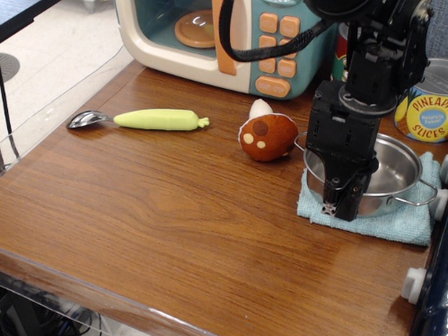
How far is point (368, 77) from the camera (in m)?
0.357
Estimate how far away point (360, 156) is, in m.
0.391
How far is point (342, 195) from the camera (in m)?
0.394
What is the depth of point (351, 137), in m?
0.386
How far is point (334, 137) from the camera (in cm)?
39.2
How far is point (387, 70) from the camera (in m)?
0.346
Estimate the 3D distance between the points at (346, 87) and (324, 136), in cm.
3.8
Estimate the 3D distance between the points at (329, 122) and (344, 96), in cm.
2.1
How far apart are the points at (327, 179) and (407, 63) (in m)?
0.090
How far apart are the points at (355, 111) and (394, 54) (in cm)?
4.3
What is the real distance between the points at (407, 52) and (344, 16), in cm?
7.4
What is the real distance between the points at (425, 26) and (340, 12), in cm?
8.6
